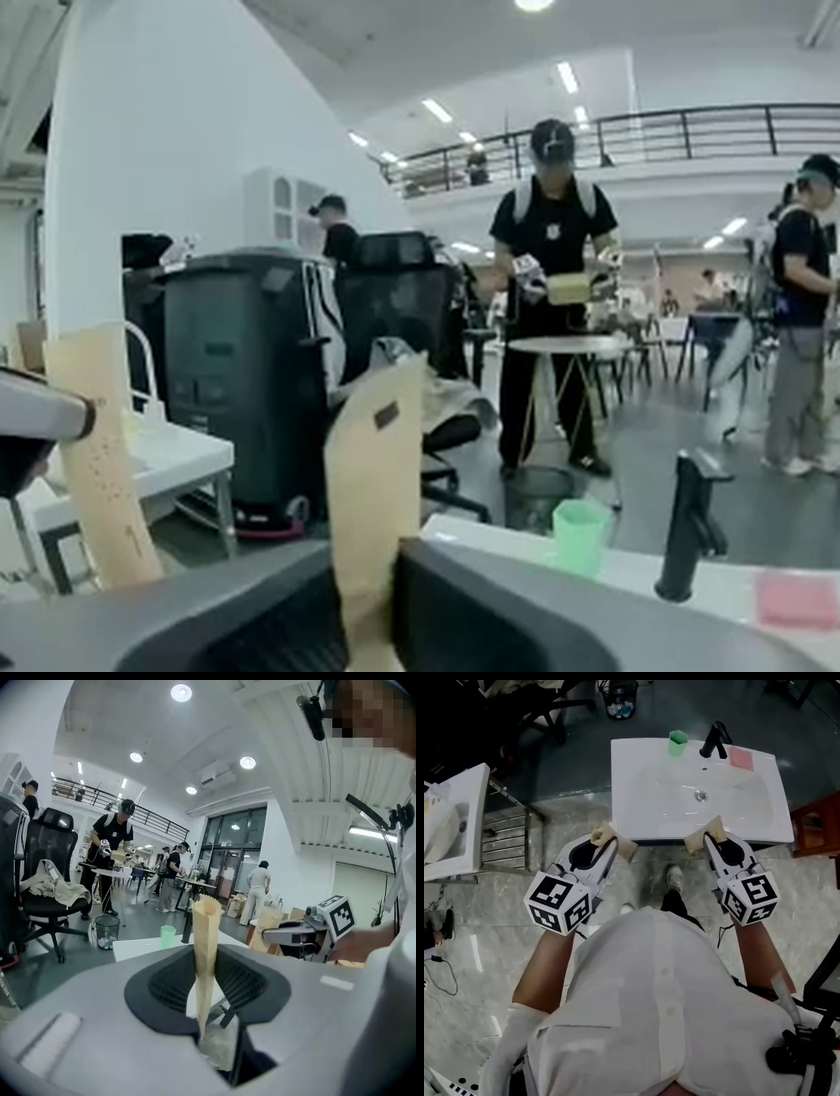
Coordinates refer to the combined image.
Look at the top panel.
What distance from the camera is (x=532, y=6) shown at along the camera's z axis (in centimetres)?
430.3

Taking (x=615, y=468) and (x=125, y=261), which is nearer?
(x=125, y=261)

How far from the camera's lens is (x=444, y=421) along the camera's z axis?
124.0 centimetres

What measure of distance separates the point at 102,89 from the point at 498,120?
6.134m

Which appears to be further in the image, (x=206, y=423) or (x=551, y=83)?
(x=551, y=83)

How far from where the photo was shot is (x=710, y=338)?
317.5 cm

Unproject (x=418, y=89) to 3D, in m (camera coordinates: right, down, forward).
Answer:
(0.033, -4.046, 5.982)

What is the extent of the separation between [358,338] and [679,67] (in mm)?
6205

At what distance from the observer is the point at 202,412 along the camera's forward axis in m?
1.307

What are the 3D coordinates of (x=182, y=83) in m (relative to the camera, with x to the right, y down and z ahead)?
(-1.547, -1.697, 2.139)

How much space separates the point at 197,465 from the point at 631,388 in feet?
11.854

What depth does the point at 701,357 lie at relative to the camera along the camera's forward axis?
12.967 feet

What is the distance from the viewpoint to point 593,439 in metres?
1.915

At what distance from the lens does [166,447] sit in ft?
2.877

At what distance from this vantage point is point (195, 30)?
217.5cm

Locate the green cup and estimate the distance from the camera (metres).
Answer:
(583, 535), 0.420 metres

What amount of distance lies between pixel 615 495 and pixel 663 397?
6.559ft

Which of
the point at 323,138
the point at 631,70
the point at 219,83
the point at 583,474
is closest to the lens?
the point at 583,474
